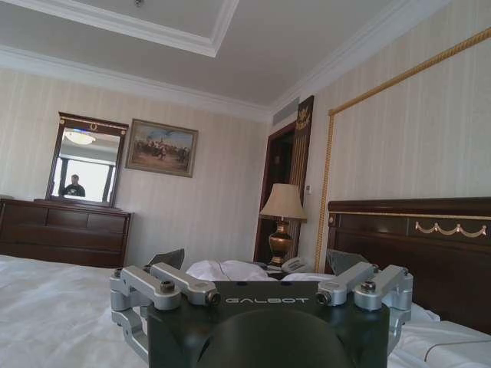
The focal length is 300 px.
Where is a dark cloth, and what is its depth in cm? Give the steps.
Location: (72, 189)
Opposite edges: (64, 189), (84, 191)
Size in pixels = sqrt((84 - 64)^2 + (191 - 189)^2) = 20 px
Actual size: about 21.7 cm
Depth = focal length * actual size / size in pixels = 300 * 21.7 / 20 = 325.5 cm
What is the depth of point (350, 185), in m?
2.218
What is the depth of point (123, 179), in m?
3.572
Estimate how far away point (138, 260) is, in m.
3.543
